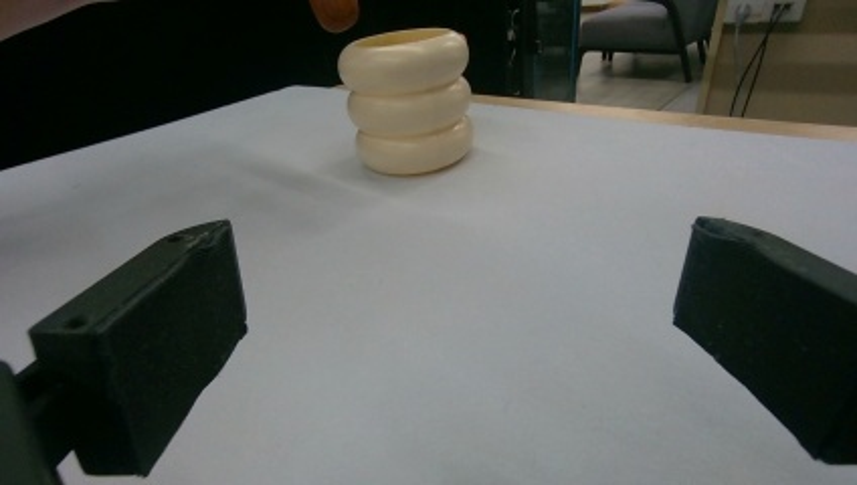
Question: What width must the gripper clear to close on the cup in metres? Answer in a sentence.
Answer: The true width of the cup is 0.10 metres.

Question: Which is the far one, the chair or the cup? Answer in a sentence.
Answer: Between the chair and the cup, the more distant from the lens is the chair.

